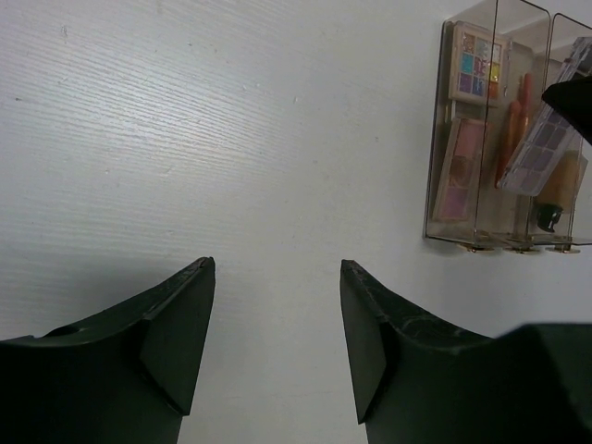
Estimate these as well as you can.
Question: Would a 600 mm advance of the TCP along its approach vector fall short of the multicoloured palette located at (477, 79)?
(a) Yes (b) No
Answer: b

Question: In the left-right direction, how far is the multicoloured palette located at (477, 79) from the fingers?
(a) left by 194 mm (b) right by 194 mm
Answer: b

